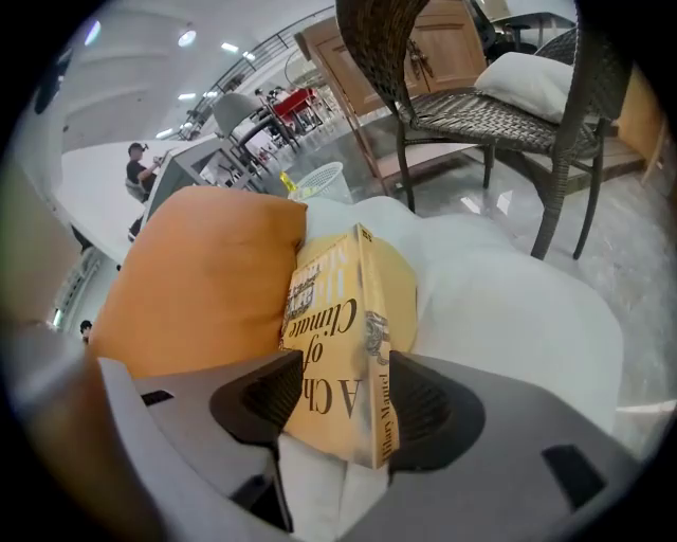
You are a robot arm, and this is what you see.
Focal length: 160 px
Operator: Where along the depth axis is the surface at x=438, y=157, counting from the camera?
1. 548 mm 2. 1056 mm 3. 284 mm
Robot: 1.
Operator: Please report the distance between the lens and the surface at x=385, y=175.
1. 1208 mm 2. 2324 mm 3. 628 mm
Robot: 3.
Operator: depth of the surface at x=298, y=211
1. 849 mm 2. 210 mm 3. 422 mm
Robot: 3.
